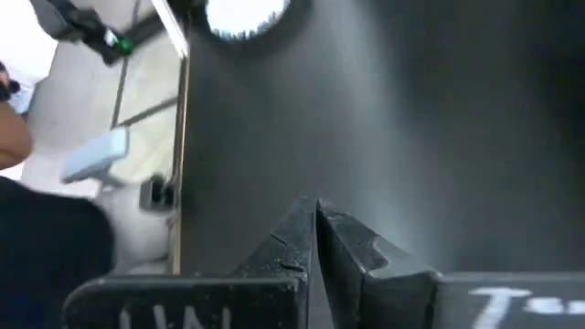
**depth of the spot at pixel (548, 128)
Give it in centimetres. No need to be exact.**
approx. 28 cm

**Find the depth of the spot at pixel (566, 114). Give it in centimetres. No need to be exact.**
approx. 28 cm

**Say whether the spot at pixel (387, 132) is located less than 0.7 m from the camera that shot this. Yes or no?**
yes

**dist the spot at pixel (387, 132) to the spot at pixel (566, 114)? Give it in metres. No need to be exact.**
approx. 0.17 m

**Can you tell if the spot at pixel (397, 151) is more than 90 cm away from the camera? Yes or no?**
no

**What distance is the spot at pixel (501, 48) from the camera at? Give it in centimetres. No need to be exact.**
approx. 33 cm

